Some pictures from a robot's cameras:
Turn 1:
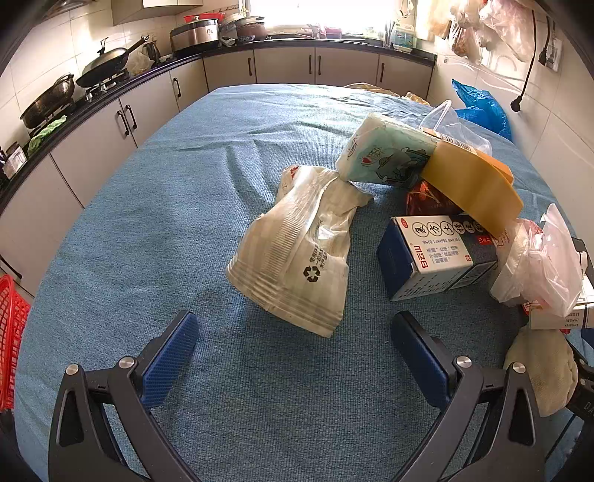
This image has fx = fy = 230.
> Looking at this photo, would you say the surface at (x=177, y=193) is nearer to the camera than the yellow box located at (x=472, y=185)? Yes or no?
no
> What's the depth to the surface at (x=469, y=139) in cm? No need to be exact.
16 cm
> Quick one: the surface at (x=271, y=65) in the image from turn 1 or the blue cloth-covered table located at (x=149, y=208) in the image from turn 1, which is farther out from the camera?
the surface at (x=271, y=65) in the image from turn 1
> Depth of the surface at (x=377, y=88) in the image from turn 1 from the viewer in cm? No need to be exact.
64 cm
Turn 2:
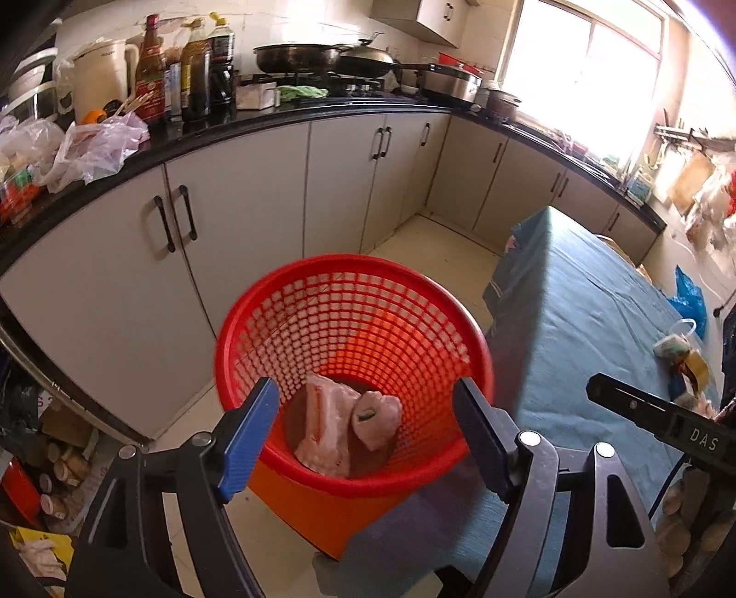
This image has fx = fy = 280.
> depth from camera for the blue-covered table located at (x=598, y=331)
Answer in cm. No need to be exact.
27 cm
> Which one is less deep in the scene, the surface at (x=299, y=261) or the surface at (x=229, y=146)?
the surface at (x=299, y=261)
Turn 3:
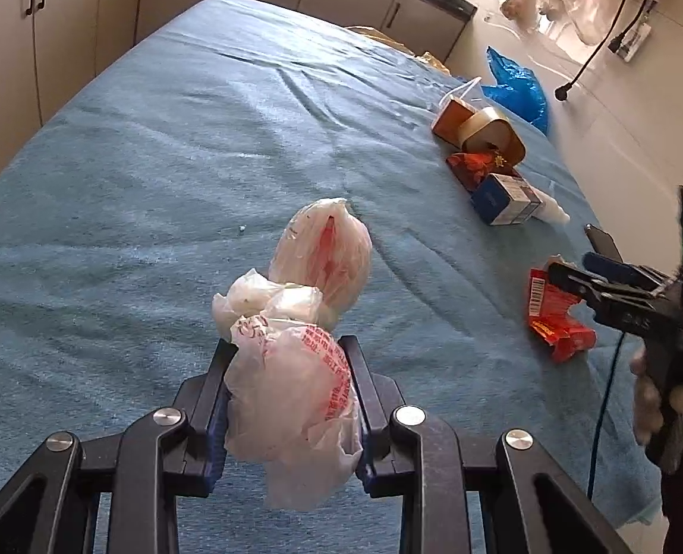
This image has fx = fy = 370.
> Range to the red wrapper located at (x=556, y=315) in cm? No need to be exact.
26 cm
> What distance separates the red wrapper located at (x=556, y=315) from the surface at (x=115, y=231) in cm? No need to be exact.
32 cm
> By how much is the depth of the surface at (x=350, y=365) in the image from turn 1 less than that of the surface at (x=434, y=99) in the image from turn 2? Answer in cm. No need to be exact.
119 cm
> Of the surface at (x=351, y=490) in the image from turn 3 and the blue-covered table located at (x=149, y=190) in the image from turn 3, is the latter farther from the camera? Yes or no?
yes
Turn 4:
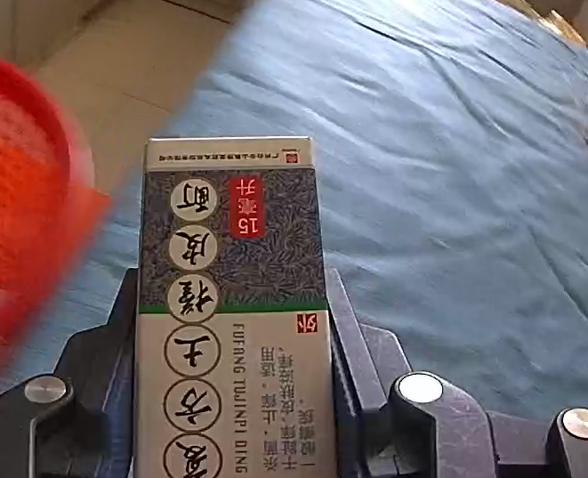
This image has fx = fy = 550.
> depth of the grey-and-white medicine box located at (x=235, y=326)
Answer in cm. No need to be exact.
10 cm
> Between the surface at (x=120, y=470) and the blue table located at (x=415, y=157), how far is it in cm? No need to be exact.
29 cm
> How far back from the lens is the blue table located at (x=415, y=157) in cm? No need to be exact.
33 cm
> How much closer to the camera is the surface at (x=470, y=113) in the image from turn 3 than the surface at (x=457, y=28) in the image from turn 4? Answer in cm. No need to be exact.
17 cm
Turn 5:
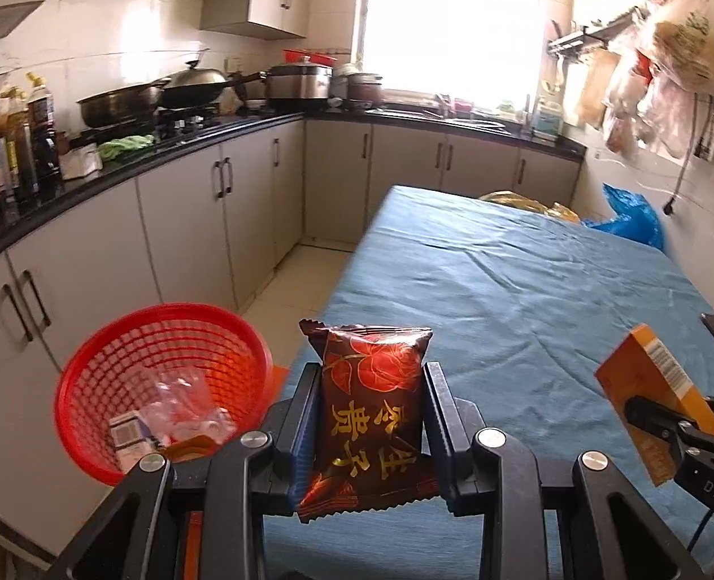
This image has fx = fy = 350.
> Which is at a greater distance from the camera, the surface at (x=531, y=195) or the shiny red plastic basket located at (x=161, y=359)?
the surface at (x=531, y=195)
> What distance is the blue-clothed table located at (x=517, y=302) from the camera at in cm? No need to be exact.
39 cm
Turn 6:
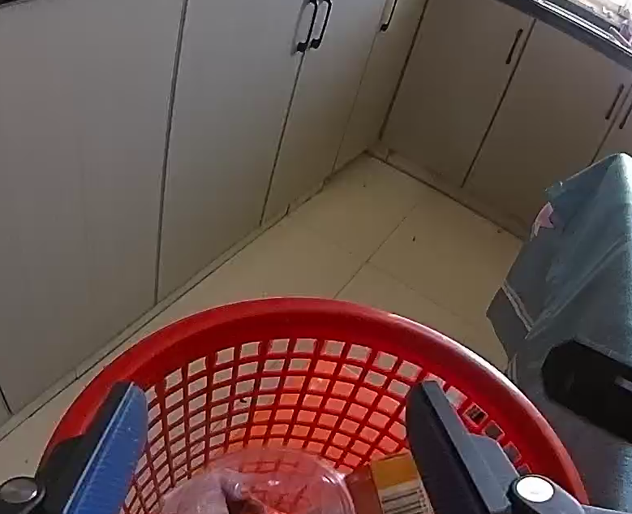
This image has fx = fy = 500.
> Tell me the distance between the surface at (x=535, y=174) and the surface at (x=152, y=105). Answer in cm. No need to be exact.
134 cm
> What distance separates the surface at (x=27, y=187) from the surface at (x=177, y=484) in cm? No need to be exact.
47 cm
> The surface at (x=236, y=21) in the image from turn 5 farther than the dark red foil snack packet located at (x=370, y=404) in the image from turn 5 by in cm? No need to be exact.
112 cm
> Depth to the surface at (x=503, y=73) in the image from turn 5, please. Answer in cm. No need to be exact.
173 cm
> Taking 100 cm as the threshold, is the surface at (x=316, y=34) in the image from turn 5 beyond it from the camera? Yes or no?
yes
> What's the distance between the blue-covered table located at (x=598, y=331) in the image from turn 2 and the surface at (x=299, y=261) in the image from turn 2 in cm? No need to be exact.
36 cm
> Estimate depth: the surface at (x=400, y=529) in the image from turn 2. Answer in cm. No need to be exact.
17 cm
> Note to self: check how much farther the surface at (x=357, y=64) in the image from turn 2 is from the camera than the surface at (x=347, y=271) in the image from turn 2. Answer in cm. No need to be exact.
57 cm
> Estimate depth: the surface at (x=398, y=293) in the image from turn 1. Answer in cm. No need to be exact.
11 cm
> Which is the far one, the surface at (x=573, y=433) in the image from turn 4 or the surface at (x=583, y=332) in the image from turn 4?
the surface at (x=583, y=332) in the image from turn 4
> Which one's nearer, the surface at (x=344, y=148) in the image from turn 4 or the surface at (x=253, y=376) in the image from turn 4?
the surface at (x=253, y=376) in the image from turn 4
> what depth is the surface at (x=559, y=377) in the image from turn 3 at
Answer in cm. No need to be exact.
24 cm
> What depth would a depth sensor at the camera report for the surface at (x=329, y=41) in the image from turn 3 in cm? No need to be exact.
45 cm
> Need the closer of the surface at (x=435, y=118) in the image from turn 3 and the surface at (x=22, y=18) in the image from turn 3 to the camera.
the surface at (x=435, y=118) in the image from turn 3
